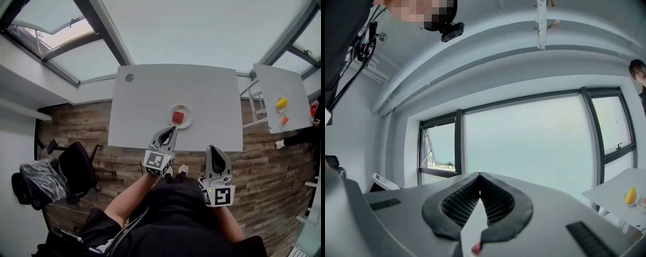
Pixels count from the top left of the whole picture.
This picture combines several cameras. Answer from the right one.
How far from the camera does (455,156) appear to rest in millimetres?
1095

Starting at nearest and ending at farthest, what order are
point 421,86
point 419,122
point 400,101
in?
point 421,86, point 400,101, point 419,122

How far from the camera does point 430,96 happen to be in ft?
3.65

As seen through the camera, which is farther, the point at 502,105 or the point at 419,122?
the point at 419,122

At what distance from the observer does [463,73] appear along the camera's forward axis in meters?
0.89

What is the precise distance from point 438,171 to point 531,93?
5.184 ft

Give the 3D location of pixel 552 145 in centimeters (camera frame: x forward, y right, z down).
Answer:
(85.9, 72.5, 18.5)

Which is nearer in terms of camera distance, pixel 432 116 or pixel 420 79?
pixel 420 79

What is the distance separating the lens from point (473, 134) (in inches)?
45.93

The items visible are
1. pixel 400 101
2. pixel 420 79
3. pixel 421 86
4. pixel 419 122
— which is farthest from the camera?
pixel 419 122

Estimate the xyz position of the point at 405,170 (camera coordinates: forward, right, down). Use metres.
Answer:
(1.059, -1.246, 0.683)

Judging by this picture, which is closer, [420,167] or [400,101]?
[400,101]

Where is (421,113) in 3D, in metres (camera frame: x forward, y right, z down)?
(1.169, -0.952, -0.228)

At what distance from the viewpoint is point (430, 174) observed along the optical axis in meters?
1.18

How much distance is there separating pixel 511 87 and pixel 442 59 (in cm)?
72.5

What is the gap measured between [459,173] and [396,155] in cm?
132.1

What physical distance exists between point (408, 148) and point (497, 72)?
1688 millimetres

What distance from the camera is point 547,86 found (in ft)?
2.63

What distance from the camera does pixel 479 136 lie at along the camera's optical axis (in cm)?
113.3

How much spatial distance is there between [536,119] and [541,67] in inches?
21.12

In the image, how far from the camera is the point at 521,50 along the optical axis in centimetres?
65.2

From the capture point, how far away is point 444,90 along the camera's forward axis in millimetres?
1037

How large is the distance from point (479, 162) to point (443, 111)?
0.86 metres
